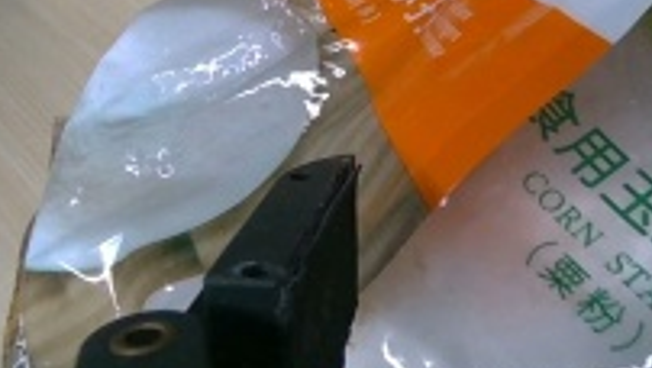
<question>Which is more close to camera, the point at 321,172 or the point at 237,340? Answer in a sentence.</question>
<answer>The point at 237,340 is closest.</answer>
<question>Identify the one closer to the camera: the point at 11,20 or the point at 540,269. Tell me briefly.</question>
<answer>The point at 540,269, by the look of it.</answer>
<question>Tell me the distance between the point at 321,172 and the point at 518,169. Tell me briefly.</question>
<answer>approx 4.5cm</answer>
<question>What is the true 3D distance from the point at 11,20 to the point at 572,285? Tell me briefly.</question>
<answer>Roughly 25.7cm.</answer>
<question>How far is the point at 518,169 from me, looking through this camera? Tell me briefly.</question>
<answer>12.5cm, roughly.</answer>
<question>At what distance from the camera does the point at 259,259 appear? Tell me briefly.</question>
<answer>Around 7.7cm.</answer>
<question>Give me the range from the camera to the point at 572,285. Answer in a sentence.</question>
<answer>The point at 572,285 sits about 11.1cm away.</answer>
